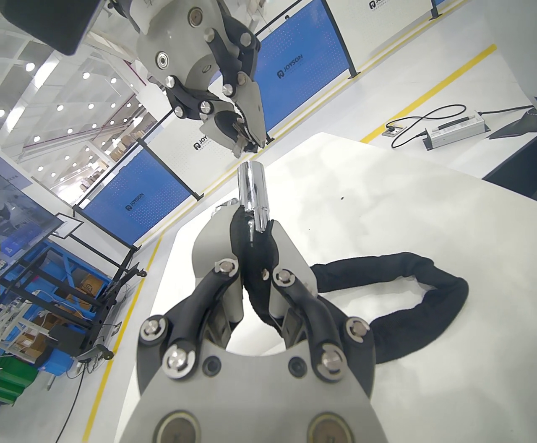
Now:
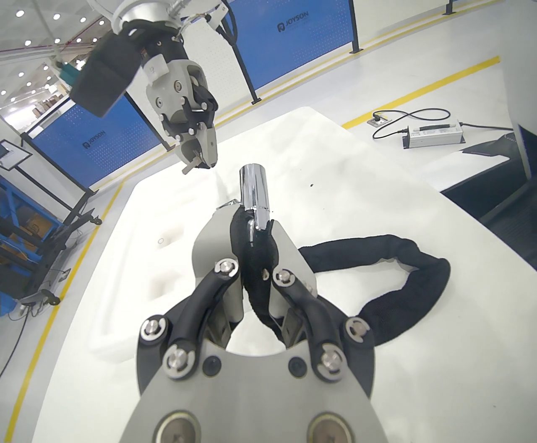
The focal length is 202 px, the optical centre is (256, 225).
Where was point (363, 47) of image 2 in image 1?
[360, 70]
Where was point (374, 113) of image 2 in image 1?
[387, 125]
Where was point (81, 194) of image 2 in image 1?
[127, 251]
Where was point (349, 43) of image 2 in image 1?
[346, 71]
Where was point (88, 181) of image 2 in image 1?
[132, 239]
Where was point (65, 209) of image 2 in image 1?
[113, 266]
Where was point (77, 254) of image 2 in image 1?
[127, 306]
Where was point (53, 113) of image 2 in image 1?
[97, 186]
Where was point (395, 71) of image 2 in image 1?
[398, 82]
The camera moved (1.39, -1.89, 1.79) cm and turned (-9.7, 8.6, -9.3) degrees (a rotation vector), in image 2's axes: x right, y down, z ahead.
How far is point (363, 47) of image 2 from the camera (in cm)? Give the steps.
In image 1: (360, 70)
Lens distortion: too large to triangulate
Depth ≈ 241.0 cm
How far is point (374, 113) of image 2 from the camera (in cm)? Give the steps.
In image 1: (387, 125)
Lens distortion: small
Corrected for the turn = (387, 125) rotated by (9.7, -8.6, 9.3) degrees = (374, 111)
Shift in y = 111 - 113 = -2 px, too small to triangulate
Depth ≈ 141.5 cm
